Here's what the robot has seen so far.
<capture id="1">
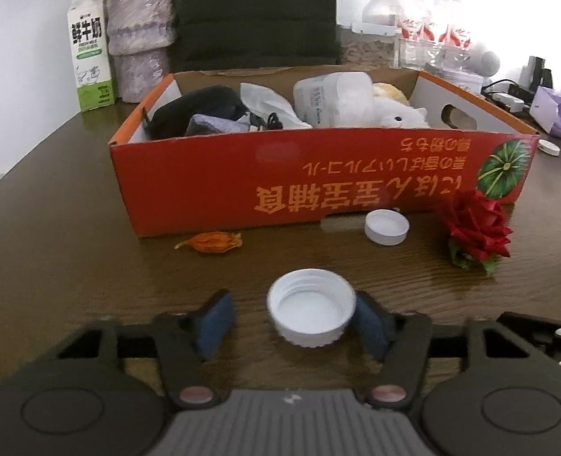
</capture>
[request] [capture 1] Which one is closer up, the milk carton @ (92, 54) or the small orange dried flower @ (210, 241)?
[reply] The small orange dried flower
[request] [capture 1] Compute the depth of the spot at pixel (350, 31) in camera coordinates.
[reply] 18.4 inches
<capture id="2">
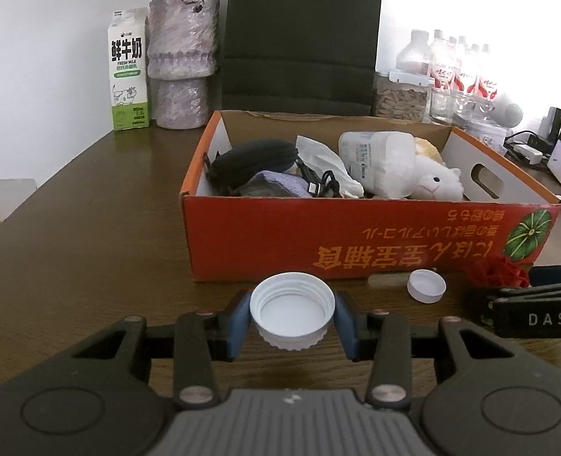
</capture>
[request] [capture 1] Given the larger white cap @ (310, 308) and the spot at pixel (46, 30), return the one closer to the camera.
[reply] The larger white cap @ (310, 308)
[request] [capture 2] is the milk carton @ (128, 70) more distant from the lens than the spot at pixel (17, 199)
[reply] No
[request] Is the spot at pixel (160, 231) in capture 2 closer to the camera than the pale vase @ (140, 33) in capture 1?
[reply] Yes
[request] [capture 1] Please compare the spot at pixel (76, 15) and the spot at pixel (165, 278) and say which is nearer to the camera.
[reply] The spot at pixel (165, 278)
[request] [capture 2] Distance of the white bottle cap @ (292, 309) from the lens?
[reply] 5.8 inches
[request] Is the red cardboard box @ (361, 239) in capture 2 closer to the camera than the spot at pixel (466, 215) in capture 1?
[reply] No
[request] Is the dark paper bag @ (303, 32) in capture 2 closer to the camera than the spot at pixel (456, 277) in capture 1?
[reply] No
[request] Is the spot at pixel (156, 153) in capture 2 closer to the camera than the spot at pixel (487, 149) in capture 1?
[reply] No
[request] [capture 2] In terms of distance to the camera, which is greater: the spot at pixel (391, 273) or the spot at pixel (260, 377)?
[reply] The spot at pixel (391, 273)
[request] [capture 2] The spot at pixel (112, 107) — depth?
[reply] 21.0 inches
